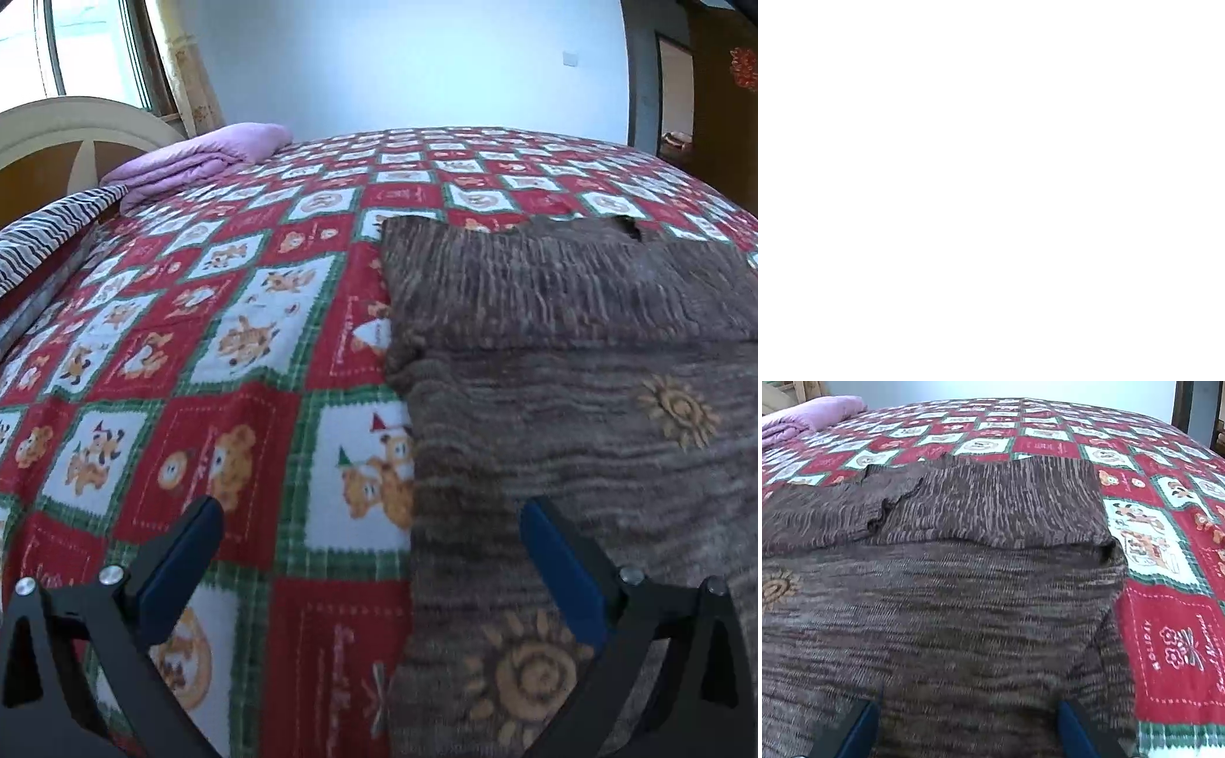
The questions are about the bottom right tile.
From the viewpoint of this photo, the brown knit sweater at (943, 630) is 14 cm away.
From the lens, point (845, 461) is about 45 cm away.
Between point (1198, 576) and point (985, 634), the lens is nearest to point (985, 634).
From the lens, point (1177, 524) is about 26 cm away.
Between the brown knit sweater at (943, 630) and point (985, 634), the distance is 2 cm.
